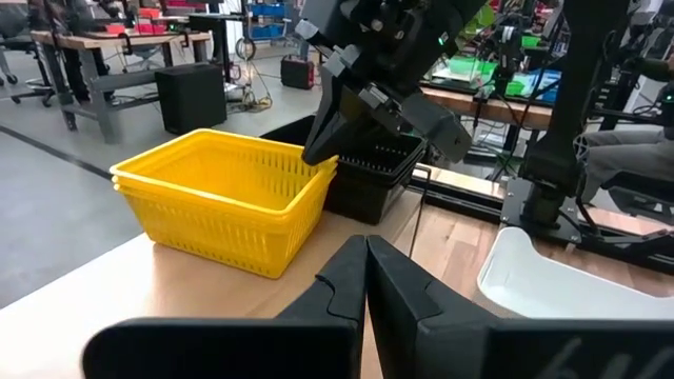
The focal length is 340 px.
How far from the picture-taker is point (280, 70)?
5.09 m

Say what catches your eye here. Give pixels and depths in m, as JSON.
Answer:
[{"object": "black grid-walled basket", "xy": [371, 180], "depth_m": 0.314}]

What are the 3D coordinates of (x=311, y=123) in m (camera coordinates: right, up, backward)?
(-0.035, 0.086, -0.429)

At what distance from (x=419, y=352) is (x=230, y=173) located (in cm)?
32.4

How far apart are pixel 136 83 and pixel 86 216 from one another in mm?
1611

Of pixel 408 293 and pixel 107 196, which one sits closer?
pixel 408 293

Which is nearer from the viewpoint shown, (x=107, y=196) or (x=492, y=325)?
(x=492, y=325)

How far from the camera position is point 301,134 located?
0.42m

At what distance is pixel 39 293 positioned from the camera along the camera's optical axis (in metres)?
0.24

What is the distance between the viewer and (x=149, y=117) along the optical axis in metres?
3.66

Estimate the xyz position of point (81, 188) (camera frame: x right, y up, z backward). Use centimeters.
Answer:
(-180.8, 2.4, -237.0)

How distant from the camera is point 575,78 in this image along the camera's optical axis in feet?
1.55

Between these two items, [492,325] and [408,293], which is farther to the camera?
[408,293]

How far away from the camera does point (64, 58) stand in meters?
3.00

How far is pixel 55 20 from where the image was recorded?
2.85m

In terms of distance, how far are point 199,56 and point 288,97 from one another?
129.7 centimetres

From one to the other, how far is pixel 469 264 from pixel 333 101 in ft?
1.26

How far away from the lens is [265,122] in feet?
12.19
